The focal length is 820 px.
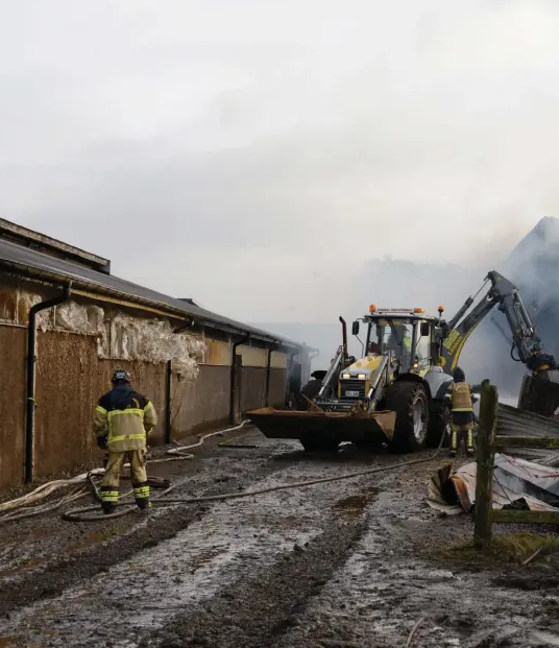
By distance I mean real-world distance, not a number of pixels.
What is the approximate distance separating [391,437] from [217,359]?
7.95m

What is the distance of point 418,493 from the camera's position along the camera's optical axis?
447 inches

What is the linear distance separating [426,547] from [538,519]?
1118mm

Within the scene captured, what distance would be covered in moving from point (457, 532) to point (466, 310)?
1475 centimetres

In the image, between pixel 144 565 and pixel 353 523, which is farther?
pixel 353 523

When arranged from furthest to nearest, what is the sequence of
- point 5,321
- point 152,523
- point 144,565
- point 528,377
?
point 528,377, point 5,321, point 152,523, point 144,565

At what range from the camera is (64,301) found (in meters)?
12.3

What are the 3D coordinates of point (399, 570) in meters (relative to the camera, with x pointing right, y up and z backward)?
(1.00, -2.04, -6.76)

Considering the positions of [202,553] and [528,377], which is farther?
[528,377]

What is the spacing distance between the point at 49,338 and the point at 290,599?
304 inches

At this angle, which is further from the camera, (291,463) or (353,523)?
(291,463)

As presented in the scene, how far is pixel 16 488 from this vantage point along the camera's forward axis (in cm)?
1113

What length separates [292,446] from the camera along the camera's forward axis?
19.1 m

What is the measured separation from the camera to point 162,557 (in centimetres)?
718

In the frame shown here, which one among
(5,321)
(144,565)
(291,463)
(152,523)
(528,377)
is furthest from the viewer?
(528,377)

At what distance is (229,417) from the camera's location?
2399 centimetres

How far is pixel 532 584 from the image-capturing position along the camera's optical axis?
6.17 meters

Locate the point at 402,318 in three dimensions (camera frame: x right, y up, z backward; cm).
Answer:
(265, 11, -1772)

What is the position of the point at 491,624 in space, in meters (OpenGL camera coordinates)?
(1.36, -1.92, -5.24)

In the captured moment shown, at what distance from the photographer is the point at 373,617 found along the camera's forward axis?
5.40m

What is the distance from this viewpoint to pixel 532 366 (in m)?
22.6

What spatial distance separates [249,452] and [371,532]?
28.9 feet

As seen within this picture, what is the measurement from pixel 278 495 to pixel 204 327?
1100cm
